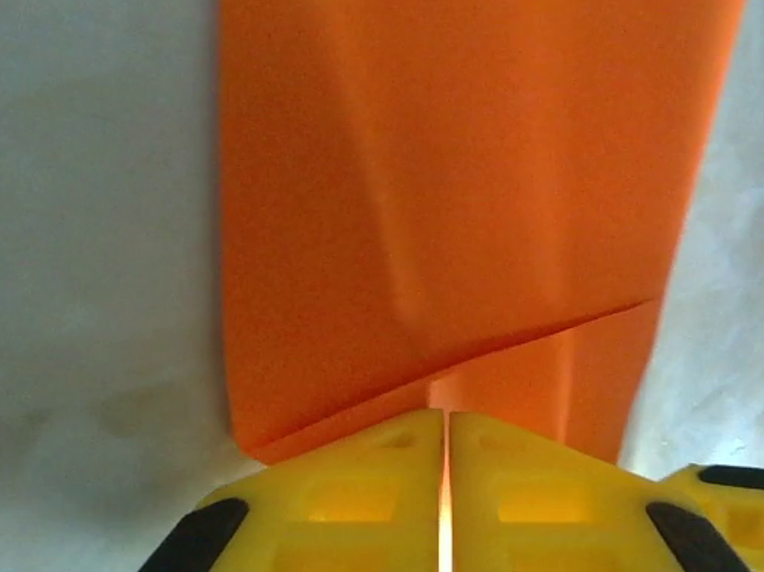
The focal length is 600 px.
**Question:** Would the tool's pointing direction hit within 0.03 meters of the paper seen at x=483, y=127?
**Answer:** nope

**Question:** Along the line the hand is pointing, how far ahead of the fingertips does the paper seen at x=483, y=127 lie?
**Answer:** It's 1.2 centimeters.

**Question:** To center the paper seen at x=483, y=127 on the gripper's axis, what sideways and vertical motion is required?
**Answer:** Move 0.5 centimeters to the right and 4.7 centimeters up.

